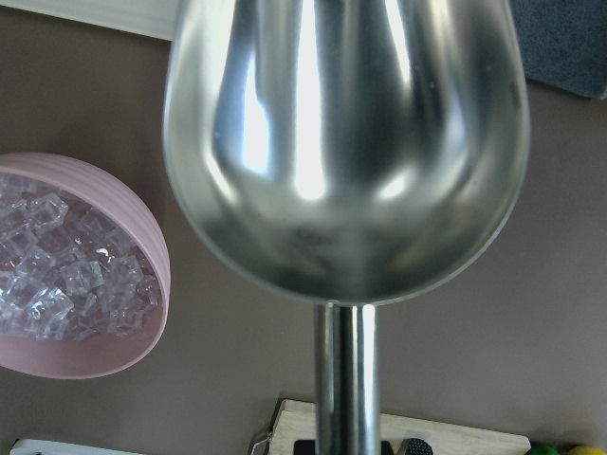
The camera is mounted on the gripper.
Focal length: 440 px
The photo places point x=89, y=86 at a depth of 33.9 centimetres.
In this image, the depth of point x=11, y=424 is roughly 57.4 centimetres.
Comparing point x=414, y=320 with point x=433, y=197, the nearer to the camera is point x=433, y=197.
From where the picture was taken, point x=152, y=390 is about 53.1 centimetres away.
